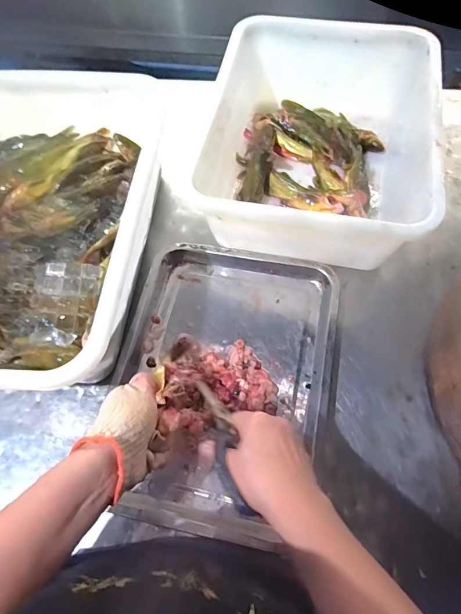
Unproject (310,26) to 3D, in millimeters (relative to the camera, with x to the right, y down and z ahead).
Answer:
(121, -422, 583)

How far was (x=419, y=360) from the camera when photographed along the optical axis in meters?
0.480

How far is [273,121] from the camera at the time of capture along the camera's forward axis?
63.8cm

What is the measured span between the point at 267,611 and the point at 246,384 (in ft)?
0.806

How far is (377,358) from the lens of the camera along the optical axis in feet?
1.587

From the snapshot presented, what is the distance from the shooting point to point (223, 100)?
1.743 feet

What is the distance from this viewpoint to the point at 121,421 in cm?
32.8

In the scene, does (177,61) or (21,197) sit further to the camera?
(177,61)

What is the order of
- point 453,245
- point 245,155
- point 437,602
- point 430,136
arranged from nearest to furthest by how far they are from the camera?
point 437,602 → point 430,136 → point 453,245 → point 245,155

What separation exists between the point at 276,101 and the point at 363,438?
565 mm

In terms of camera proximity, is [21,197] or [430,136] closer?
[430,136]

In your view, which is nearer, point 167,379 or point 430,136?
point 167,379

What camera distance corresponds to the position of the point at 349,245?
470 millimetres

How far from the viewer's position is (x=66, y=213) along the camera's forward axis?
0.565 metres

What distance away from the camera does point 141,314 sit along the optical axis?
51.8 cm

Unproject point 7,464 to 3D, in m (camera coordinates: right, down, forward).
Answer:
(-0.260, 0.184, 0.452)

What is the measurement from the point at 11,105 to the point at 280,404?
60.6 centimetres

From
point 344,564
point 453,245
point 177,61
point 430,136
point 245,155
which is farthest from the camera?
point 177,61

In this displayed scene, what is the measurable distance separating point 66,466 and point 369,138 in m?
0.603

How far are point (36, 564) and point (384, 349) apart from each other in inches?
16.40

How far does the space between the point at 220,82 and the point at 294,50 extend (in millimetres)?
171

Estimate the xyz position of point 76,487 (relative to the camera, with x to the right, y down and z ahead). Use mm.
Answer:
(-119, 140, 299)

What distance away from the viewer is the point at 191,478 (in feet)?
1.437
